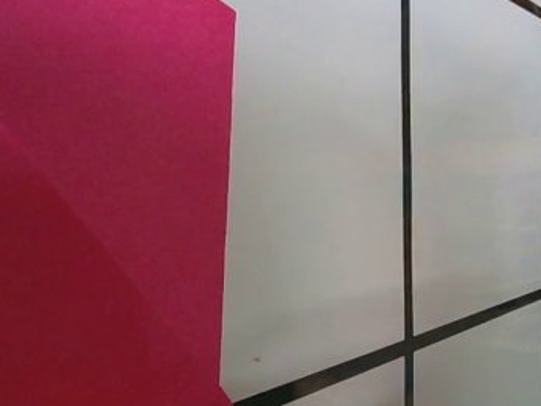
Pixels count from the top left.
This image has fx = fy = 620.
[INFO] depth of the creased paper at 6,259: 8 cm.
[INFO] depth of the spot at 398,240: 15 cm.
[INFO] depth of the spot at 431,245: 16 cm.
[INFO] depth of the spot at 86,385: 8 cm.
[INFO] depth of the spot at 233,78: 11 cm.
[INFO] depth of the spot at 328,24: 13 cm.
